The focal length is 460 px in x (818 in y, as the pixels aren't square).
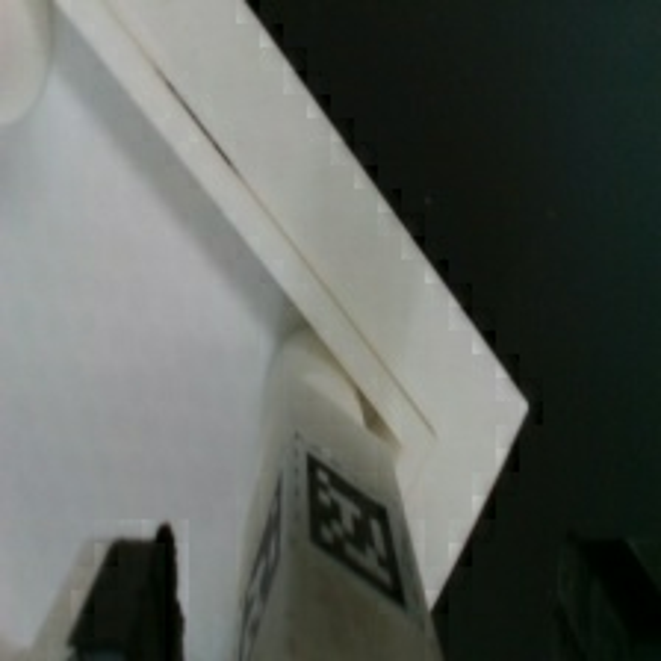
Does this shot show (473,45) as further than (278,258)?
Yes

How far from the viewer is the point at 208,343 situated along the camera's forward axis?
6.06 inches

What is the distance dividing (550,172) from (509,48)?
0.028 m

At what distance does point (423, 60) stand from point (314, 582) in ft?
0.342

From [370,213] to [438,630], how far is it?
10.5 centimetres

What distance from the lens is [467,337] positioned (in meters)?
0.134

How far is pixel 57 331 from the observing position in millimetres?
149

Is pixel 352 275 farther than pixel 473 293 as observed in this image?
No

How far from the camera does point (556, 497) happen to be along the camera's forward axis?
177 millimetres

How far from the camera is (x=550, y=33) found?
0.150m

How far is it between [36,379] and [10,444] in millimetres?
16

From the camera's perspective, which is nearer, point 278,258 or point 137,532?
point 278,258

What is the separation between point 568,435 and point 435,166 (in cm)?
7.7

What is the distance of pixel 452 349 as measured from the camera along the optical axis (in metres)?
0.134

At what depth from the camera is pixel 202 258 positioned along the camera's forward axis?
0.490ft

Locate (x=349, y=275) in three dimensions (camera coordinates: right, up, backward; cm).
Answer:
(0.4, 0.8, -12.8)

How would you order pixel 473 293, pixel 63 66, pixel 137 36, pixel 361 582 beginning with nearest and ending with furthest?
pixel 361 582 → pixel 137 36 → pixel 63 66 → pixel 473 293

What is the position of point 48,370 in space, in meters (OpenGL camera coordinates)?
(-0.092, -0.008, -0.151)

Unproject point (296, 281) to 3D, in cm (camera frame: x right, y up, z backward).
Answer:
(-1.1, 0.7, -12.7)

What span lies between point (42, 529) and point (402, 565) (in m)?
0.134

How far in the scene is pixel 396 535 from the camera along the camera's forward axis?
0.091 metres

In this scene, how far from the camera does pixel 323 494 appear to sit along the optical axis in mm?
98

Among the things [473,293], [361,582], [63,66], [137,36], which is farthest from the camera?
[473,293]
